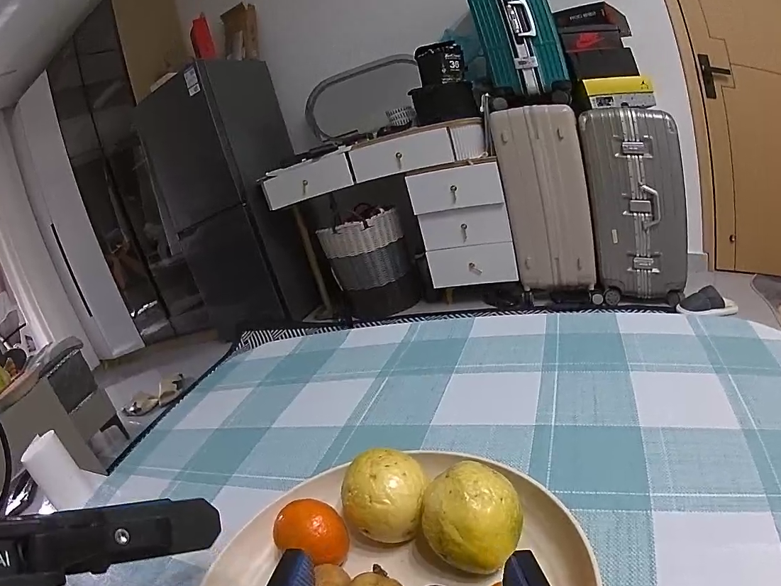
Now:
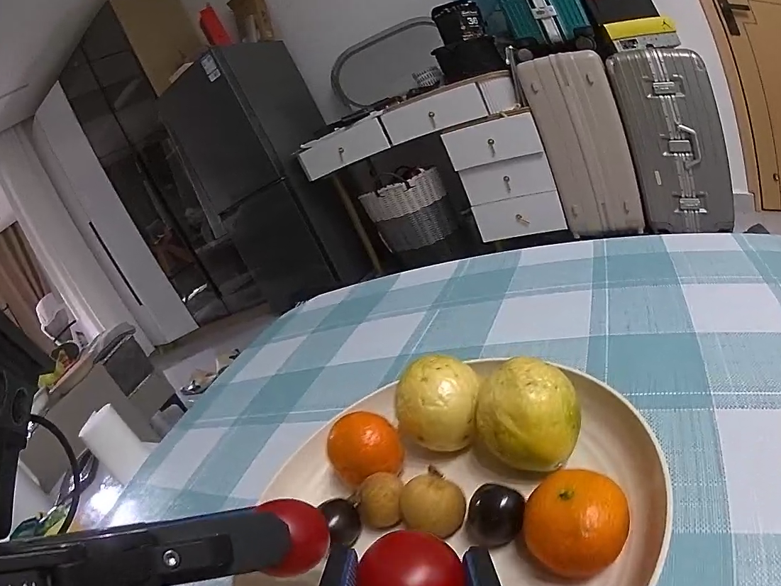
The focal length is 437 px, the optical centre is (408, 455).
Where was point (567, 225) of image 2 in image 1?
[519, 276]
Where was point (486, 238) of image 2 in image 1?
[436, 283]
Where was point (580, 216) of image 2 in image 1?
[533, 268]
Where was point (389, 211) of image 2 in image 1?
[344, 248]
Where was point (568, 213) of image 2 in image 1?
[521, 265]
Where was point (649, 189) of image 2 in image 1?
[604, 246]
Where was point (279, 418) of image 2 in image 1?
[223, 478]
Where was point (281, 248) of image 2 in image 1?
[233, 275]
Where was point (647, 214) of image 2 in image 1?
[599, 271]
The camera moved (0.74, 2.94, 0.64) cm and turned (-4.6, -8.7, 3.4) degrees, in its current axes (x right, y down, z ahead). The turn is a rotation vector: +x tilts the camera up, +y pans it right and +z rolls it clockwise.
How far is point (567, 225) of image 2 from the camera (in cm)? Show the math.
Match in image 1: (519, 276)
Lens distortion: too large to triangulate
Estimated depth ~ 136.0 cm
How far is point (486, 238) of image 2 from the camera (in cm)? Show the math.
Match in image 1: (436, 283)
Lens distortion: too large to triangulate
Estimated depth ~ 152.7 cm
